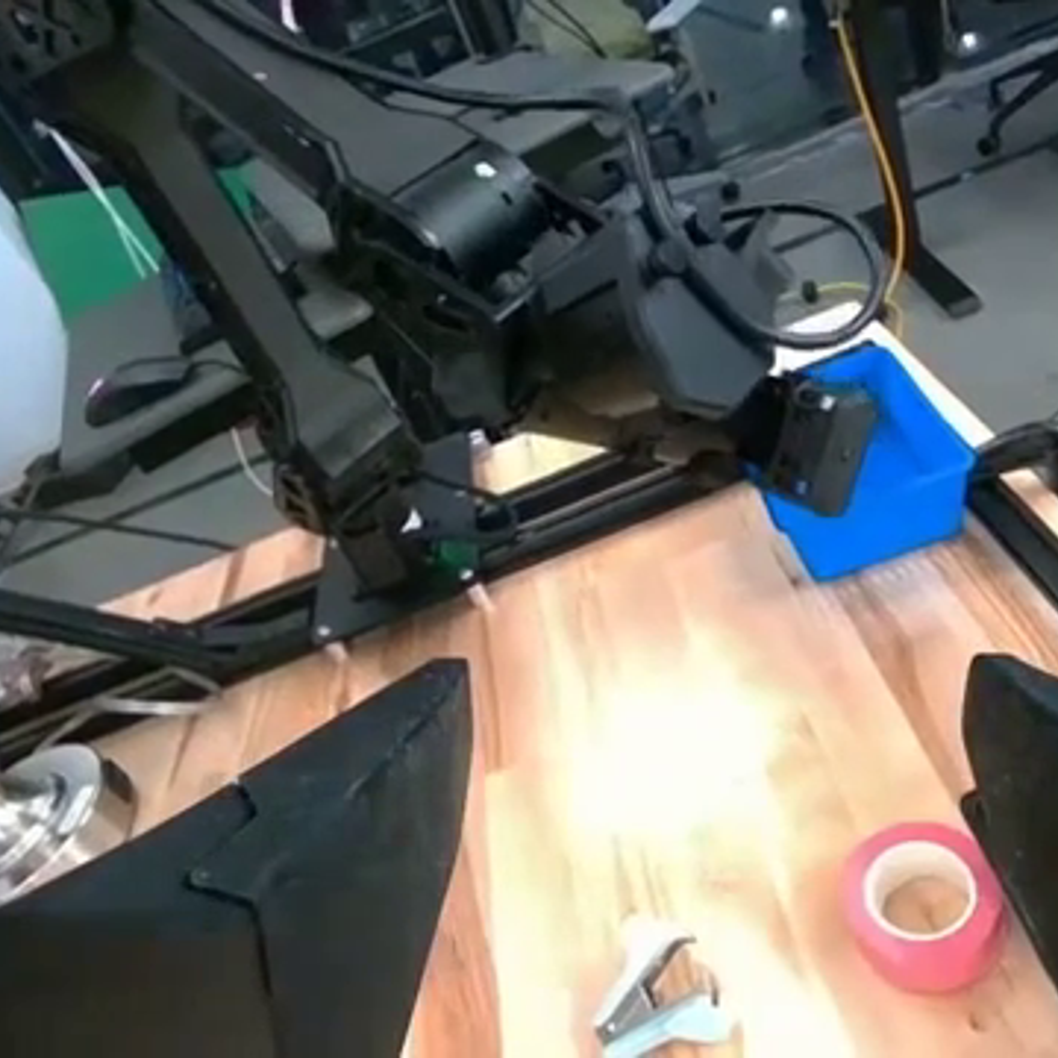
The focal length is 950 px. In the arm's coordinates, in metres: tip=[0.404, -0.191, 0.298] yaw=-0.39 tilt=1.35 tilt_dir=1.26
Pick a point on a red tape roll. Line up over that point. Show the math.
Red tape roll: at (936, 959)
Where the gripper would land: below the image
Error right in the image ≈ 0.014 m
Error up in the image ≈ 0.127 m
Image right, in the arm's axes = (cos(yaw), sin(yaw)) = (cos(-0.39), sin(-0.39)) = (0.925, -0.380)
Image up, in the arm's axes = (-sin(yaw), cos(yaw)) = (0.380, 0.925)
Move = error right × image right + error up × image up = 0.014 × (0.925, -0.380) + 0.127 × (0.380, 0.925) = (0.061, 0.112) m
New position = tip + move = (0.404, -0.191) + (0.061, 0.112) = (0.465, -0.079) m
Length of the move = √(0.061² + 0.112²) = 0.128 m
Lined up before moving (within 0.02 m)? 0.128 ≥ 0.02, so no
